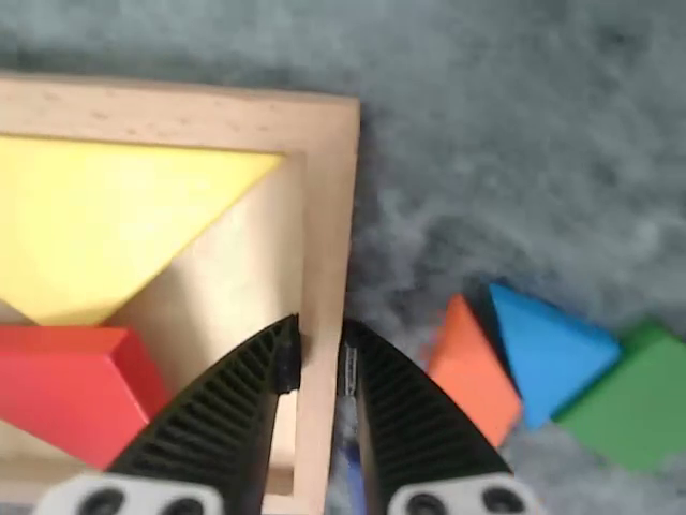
Input: Measure the surface at <372, 161> to the surface at <276, 317>, straight line. I need it in millimetres. Format: JSON
Output: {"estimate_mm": 47}
Input: Where along the depth axis is the surface at <368, 347>, counting from the camera? I need it in millimetres. Format: JSON
Output: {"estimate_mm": 109}
Input: How far away from the viewer does the surface at <372, 161> sit? I need it in millimetres. Format: JSON
Output: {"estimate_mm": 98}
Input: How much distance separates the camera from the surface at <385, 403>? I need it in millimetres. Format: JSON
Output: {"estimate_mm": 95}
Input: the depth at the surface at <572, 63>? I need it in millimetres. Format: JSON
Output: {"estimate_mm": 90}
Input: depth from camera for the surface at <545, 107>
I need it in millimetres. Format: JSON
Output: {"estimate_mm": 93}
Input: I'm checking: the surface at <276, 317> further than 60 mm from the camera? Format: JSON
Output: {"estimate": true}
Input: Estimate the camera's range to the surface at <98, 369>. I need it in millimetres. Format: JSON
Output: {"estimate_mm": 109}
